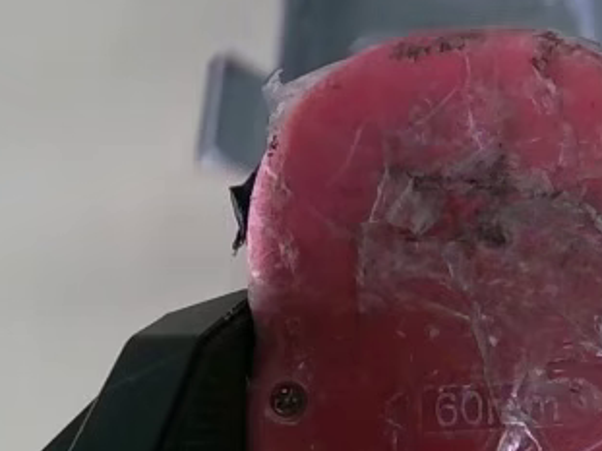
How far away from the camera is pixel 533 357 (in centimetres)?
8.6

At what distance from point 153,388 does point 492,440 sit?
38 mm

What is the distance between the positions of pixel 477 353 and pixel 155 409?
3.7 centimetres

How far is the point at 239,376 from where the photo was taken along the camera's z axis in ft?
0.30

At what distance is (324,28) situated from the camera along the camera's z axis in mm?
277

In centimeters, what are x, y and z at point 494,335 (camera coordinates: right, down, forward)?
(2.3, 1.3, 8.7)

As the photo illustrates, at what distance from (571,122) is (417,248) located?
1.00 inches

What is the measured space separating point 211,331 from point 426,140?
35mm

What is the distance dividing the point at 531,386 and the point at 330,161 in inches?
1.45

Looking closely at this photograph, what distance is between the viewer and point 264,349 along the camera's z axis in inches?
3.65

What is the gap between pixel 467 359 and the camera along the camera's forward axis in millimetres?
87

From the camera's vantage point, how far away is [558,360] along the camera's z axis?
8.6 centimetres

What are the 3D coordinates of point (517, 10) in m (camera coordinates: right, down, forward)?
(0.076, -0.076, 0.263)

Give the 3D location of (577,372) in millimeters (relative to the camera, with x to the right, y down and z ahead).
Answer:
(32, 17, 85)

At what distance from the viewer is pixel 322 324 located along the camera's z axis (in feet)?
0.30

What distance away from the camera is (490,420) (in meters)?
0.09

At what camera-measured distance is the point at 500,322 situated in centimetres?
8.8
